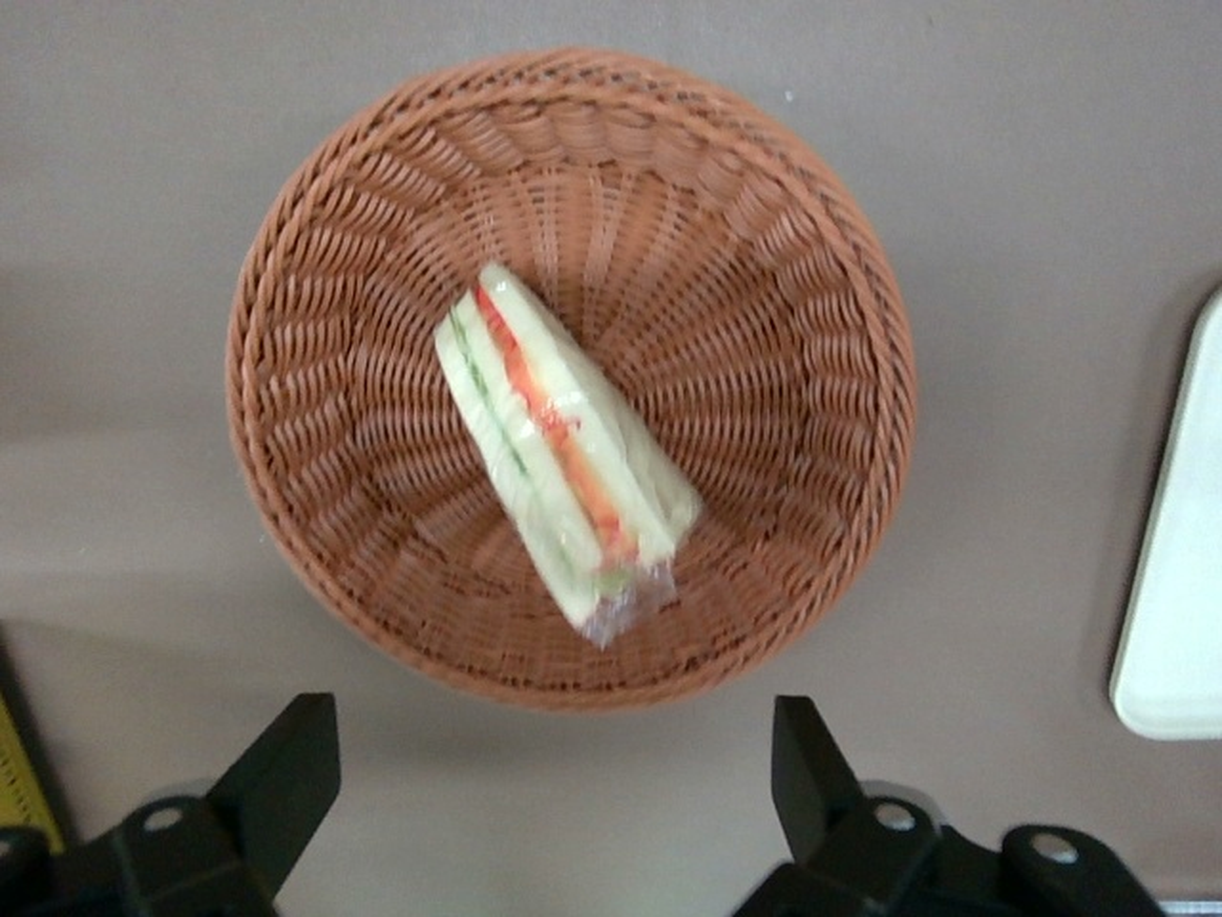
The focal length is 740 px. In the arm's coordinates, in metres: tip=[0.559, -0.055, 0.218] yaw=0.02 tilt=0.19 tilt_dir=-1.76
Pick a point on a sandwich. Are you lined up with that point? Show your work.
Sandwich: at (564, 449)
Where the gripper would land: (591, 516)
Offset right in the image ≈ -0.011 m
Offset up in the image ≈ 0.018 m
Image right, in the arm's axes = (cos(yaw), sin(yaw)) = (cos(0.02), sin(0.02)) = (1.000, 0.020)
Image up, in the arm's axes = (-sin(yaw), cos(yaw)) = (-0.020, 1.000)
Move = offset right × image right + offset up × image up = -0.011 × (1.000, 0.020) + 0.018 × (-0.020, 1.000) = (-0.011, 0.018) m
Target = tip + move = (0.559, -0.055) + (-0.011, 0.018) = (0.548, -0.037) m
Distance to move = √((-0.011)² + 0.018²) = 0.021 m
Lined up (within 0.02 m)? 0.021 ≥ 0.02, so no
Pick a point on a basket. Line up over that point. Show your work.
Basket: at (802, 249)
Where the gripper would land: (591, 516)
Offset right in the image ≈ 0.082 m
Offset up in the image ≈ 0.085 m
Image right, in the arm's axes = (cos(yaw), sin(yaw)) = (cos(0.02), sin(0.02)) = (1.000, 0.020)
Image up, in the arm's axes = (-sin(yaw), cos(yaw)) = (-0.020, 1.000)
Move = offset right × image right + offset up × image up = 0.082 × (1.000, 0.020) + 0.085 × (-0.020, 1.000) = (0.080, 0.087) m
Target = tip + move = (0.559, -0.055) + (0.080, 0.087) = (0.639, 0.032) m
Distance to move = √(0.080² + 0.087²) = 0.118 m
Lined up before moving (within 0.02 m)? 0.118 ≥ 0.02, so no
